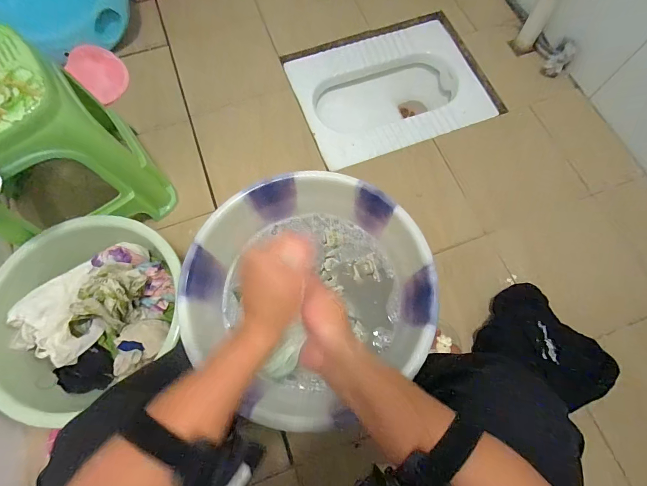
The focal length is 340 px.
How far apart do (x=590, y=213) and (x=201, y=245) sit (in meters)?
0.890

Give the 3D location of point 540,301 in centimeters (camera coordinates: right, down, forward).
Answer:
(43.6, 11.8, 68.2)

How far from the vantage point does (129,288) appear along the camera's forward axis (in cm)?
66.2

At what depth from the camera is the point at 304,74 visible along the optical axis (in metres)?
0.970

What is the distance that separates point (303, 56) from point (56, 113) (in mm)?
661

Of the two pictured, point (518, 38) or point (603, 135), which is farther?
point (518, 38)

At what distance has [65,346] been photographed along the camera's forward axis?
2.118 feet

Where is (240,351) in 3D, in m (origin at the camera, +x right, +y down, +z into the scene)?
(-0.069, 0.091, 0.282)

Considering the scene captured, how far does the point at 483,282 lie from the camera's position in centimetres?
76.2

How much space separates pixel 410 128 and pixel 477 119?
0.189 meters

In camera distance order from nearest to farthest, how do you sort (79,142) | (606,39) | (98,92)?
1. (79,142)
2. (606,39)
3. (98,92)

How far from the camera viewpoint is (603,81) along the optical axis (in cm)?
82.4

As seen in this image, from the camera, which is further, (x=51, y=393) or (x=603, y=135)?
(x=603, y=135)

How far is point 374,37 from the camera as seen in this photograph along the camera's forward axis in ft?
3.276

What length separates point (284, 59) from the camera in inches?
38.28

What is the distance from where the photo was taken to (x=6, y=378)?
620mm

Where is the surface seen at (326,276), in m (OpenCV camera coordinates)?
(0.007, 0.073, 0.743)

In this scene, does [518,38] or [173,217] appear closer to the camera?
[173,217]

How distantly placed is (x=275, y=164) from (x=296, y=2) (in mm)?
546

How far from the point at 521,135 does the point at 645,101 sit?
24.3 cm

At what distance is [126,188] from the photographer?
28.41 inches

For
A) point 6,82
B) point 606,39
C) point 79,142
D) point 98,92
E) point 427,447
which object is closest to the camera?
point 427,447

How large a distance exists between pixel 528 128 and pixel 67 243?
3.667 ft
